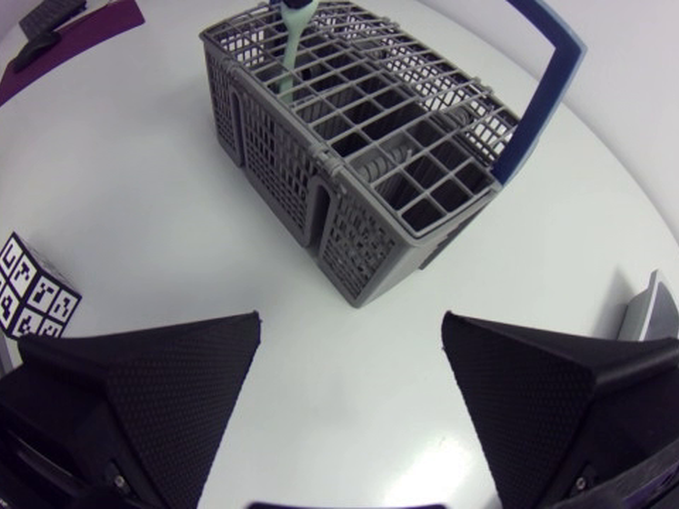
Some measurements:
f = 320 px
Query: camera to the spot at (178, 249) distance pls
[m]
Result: 0.23
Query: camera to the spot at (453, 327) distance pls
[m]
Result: 0.09
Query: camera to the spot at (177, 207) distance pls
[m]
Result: 0.25
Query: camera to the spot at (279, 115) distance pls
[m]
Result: 0.15
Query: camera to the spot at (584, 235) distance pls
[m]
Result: 0.32
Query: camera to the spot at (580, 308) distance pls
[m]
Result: 0.27
